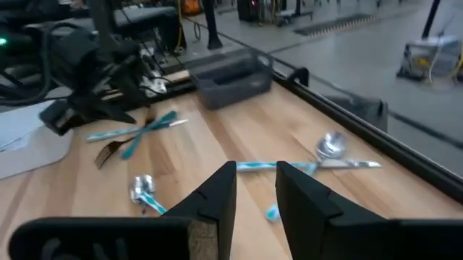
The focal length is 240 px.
<question>Checking alignment with the spoon located at (331, 144): does the arm go left or right?</question>
<answer>Right.</answer>
<question>How far forward until the jaws are level with the spoon located at (331, 144), in mm?</question>
<answer>260 mm.</answer>
